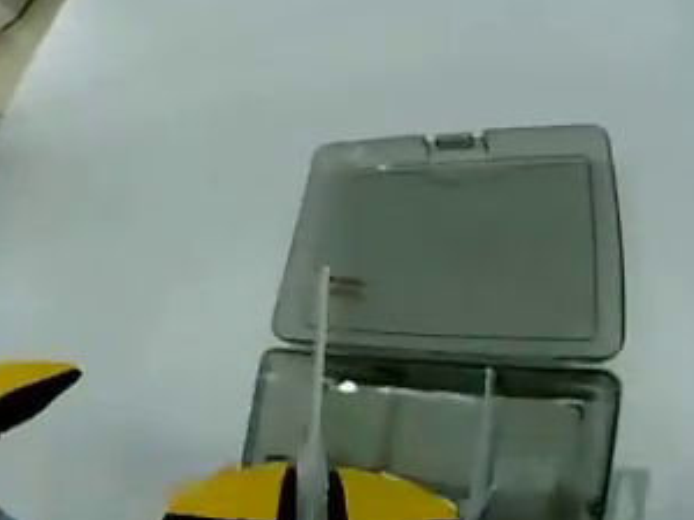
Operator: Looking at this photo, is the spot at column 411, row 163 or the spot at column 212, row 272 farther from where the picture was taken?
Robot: the spot at column 212, row 272
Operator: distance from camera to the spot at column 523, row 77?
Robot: approximately 27.6 cm
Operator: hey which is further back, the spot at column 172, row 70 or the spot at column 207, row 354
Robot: the spot at column 172, row 70
